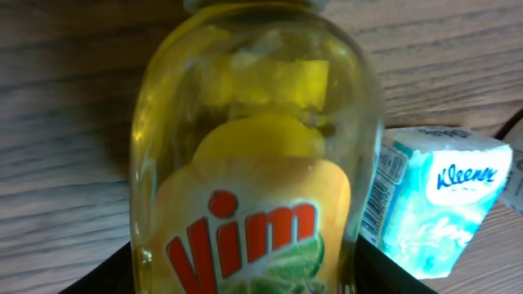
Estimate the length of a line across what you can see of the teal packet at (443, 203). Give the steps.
Actual span ≈ 5.1 cm
Endpoints: (372, 185), (485, 215)
Span in pixels = √((485 - 372)² + (215 - 185)²) = 117 px
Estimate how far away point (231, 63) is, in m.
0.066
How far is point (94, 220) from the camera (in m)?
0.094
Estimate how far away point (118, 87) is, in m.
0.076
